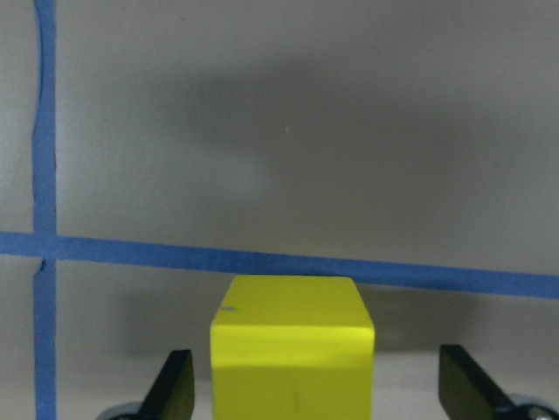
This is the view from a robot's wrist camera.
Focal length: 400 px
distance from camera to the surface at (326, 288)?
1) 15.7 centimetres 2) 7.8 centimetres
1) 15.7 centimetres

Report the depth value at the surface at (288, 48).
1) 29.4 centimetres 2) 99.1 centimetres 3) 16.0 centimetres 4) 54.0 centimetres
3) 16.0 centimetres

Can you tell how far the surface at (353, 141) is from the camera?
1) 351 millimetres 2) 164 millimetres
2) 164 millimetres

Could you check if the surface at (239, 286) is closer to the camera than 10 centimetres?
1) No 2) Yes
1) No

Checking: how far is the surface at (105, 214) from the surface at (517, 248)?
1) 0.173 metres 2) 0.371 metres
1) 0.173 metres

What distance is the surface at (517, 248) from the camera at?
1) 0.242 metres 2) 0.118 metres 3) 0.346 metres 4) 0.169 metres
4) 0.169 metres

